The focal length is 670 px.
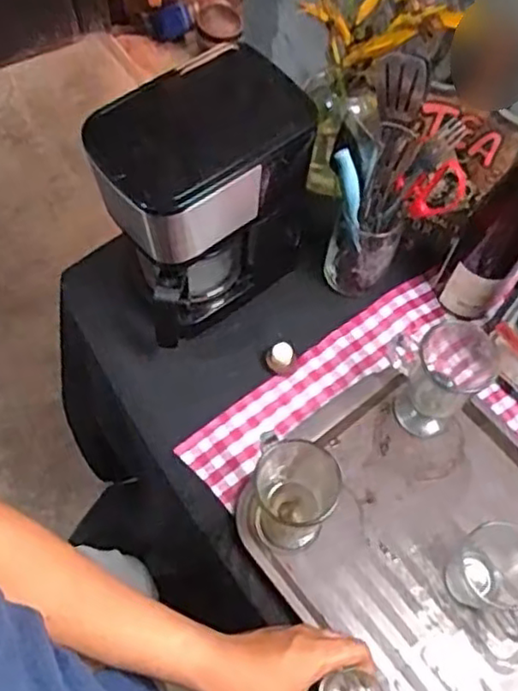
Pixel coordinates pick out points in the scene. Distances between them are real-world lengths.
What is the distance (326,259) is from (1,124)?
4.731ft

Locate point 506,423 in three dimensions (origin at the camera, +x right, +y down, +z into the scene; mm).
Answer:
(277, 87, 745)

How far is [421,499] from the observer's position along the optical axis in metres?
0.718

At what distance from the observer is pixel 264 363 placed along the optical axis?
0.772 m

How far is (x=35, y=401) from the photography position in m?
1.493

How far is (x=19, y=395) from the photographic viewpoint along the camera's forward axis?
1502mm

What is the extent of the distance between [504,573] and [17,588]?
47.1 cm

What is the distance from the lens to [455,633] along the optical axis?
25.99 inches

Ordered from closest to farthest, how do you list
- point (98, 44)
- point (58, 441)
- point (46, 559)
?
point (46, 559) < point (58, 441) < point (98, 44)

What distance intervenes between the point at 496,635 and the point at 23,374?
1.165m

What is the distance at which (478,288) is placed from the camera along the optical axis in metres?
0.777

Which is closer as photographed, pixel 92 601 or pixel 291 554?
pixel 92 601

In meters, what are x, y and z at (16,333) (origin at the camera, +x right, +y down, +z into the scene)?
(-0.561, -0.029, 1.555)

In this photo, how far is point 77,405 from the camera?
1406 millimetres

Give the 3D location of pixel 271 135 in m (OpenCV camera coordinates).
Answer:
(0.012, -0.189, 0.601)

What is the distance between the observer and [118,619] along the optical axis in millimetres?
449

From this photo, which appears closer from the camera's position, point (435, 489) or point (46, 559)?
point (46, 559)

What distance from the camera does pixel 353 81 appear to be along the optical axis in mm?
753

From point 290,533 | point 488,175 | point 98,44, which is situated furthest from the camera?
point 98,44

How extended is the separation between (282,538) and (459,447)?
0.733 ft

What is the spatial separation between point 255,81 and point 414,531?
1.584 feet

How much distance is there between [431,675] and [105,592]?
1.173 feet

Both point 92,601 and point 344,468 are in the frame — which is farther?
point 344,468
